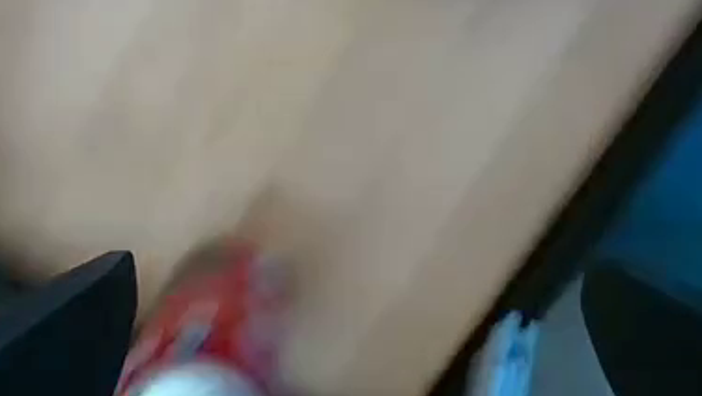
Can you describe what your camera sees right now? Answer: The view is very blurry, with a light wood-toned surface filling most of it and dark gripper fingers at the lower left and right. A shiny-looking red object with a whitish end is at the lower left. Past a dark diagonal edge on the right, there is a blue area and something light blue near the bottom.
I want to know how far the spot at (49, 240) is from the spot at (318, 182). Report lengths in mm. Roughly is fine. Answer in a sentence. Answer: The spot at (49, 240) and the spot at (318, 182) sit about 149 mm from each other.
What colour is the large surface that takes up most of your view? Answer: It is a light tan or beige.
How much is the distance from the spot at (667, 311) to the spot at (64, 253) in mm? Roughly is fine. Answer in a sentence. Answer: From the spot at (667, 311) to the spot at (64, 253) it is 302 mm.
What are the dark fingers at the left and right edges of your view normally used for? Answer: Gripping and holding objects.
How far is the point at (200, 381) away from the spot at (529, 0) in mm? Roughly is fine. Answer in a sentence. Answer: The Euclidean distance from the point at (200, 381) to the spot at (529, 0) measures 237 mm.
